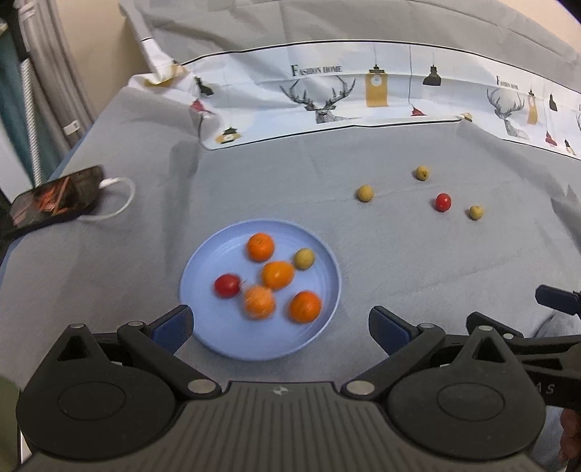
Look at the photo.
1. Need to know if the spot at pixel (288, 346) is further from the camera than the spot at pixel (73, 334). Write 1 for yes and 0 for no.
1
2. What's the depth to the spot at pixel (471, 305)?
303 millimetres
3. I'm wondering how far the spot at pixel (73, 334) is from the spot at pixel (288, 346).
244 millimetres
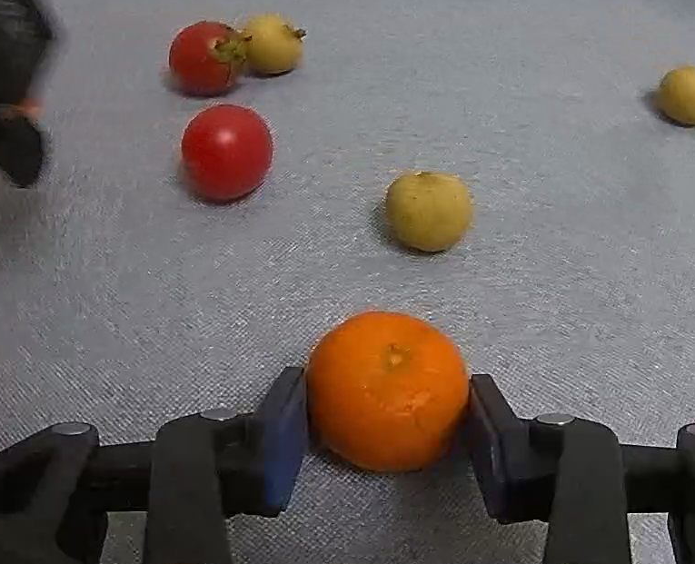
4. Need to know if the spot at pixel (268, 22) is further from the camera than the spot at pixel (146, 339). Write 1 for yes and 0 for no.
1
5. What's the depth to the spot at pixel (510, 392)?
173 millimetres
6. I'm wondering how far the spot at pixel (341, 46) is from the spot at pixel (268, 22).
38 millimetres
